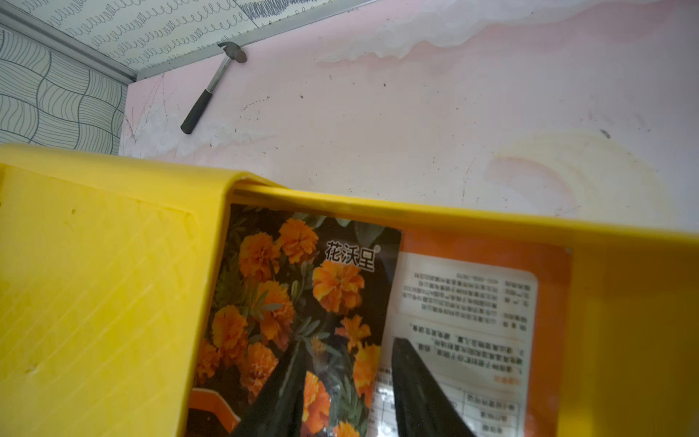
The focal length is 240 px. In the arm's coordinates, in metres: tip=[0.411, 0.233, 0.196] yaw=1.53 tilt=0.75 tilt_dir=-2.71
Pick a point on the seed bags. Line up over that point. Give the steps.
Seed bags: pixel (287, 287)
Spot straight below the gripper: (359, 343)
Gap right in the picture ≈ -0.039 m
Gap up in the picture ≈ 0.020 m
Picture right, in the arm's axes = (cos(yaw), sin(yaw)) = (cos(1.53), sin(1.53)) = (0.041, 0.999)
Picture up, in the arm's axes = (-sin(yaw), cos(yaw)) = (-0.999, 0.041)
Move = gap right × picture right + gap up × picture up = -0.039 × (0.041, 0.999) + 0.020 × (-0.999, 0.041) = (-0.022, -0.038) m
Goal = tip + move = (0.411, 0.233) + (-0.022, -0.038) = (0.389, 0.195) m
Length of the move = √((-0.022)² + (-0.038)²) = 0.044 m
Already lined up (within 0.02 m)? 0.044 ≥ 0.02, so no
